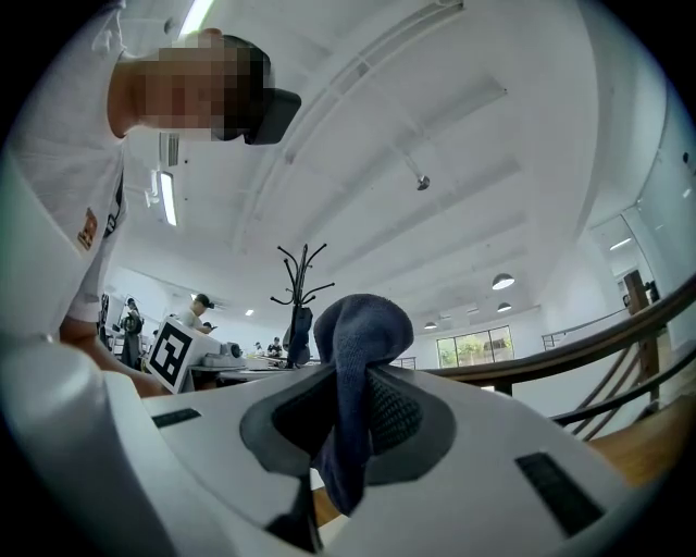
What's nearer the camera in this picture, the dark blue cloth or the surface at column 402, row 185? -> dark blue cloth
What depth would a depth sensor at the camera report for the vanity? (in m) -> no vanity in view
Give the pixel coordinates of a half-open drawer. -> can't see any half-open drawer
